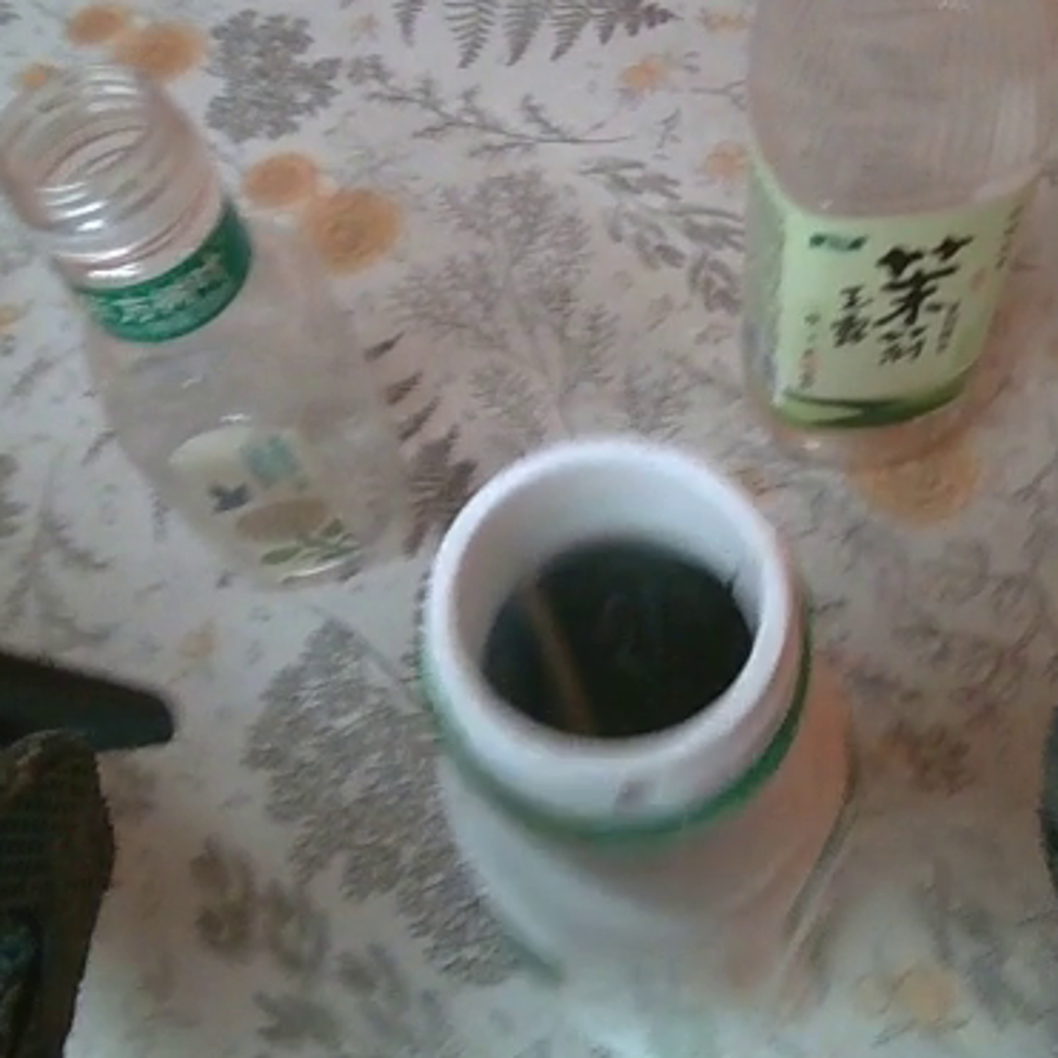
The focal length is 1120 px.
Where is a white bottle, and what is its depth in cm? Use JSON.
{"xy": [905, 38], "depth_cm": 20.9}
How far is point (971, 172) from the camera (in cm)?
22.6
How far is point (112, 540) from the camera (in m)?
0.349
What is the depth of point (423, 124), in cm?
43.4
